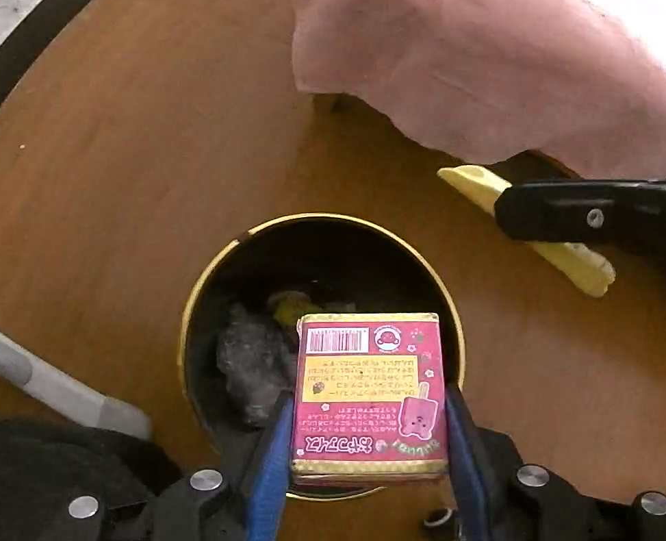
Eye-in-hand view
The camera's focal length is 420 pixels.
I want to know how far the spot at (427, 371) is from the camera. Give it in mm.
103 mm
I want to know how far the spot at (464, 212) is from the camera. Give it in mm.
694 mm
I want to know how far the spot at (181, 405) is from the camera. Give it in mm.
558 mm
I want to know how far the spot at (517, 27) is from the camera. Give it in mm.
332 mm
